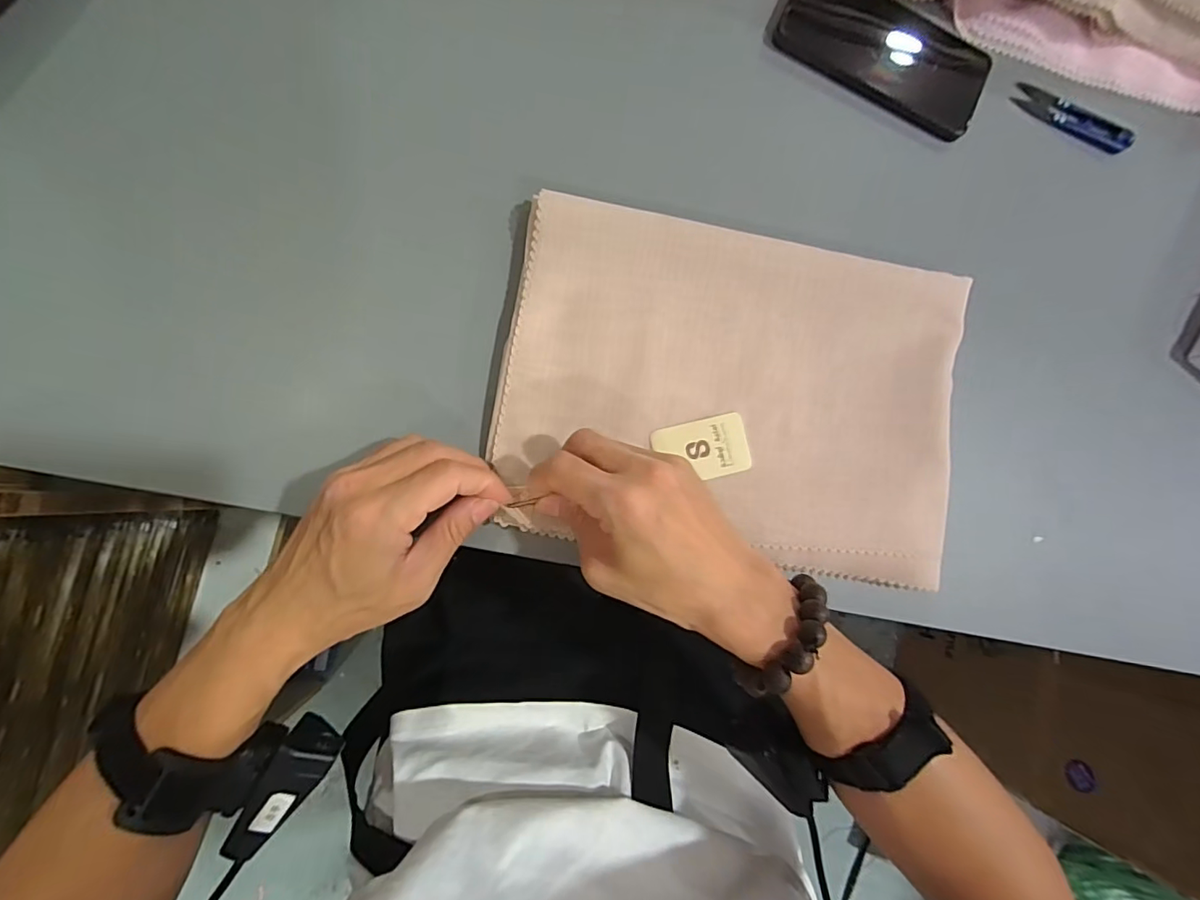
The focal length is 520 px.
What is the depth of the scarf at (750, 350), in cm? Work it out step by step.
Opposite edges: (503, 344), (950, 438)
True size ≈ 30.2 cm
Size in the image = √((950 − 503)² + (438 − 344)²) = 457 px
Depth = focal length × true size ÷ size in the image = 520 × 30.2 ÷ 457 = 34.4 cm
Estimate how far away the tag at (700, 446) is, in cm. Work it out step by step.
Opposite edges: (650, 448), (744, 425)
True size ≈ 6.4 cm
Size in the image = √((744 − 650)² + (448 − 425)²) = 97 px
Depth = focal length × true size ÷ size in the image = 520 × 6.4 ÷ 97 = 34.3 cm
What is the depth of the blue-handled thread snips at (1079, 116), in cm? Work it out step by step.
Opposite edges: (1016, 87), (1134, 142)
True size ≈ 10.5 cm
Size in the image = √((1134 − 1016)² + (142 − 87)²) = 130 px
Depth = focal length × true size ÷ size in the image = 520 × 10.5 ÷ 130 = 42.0 cm
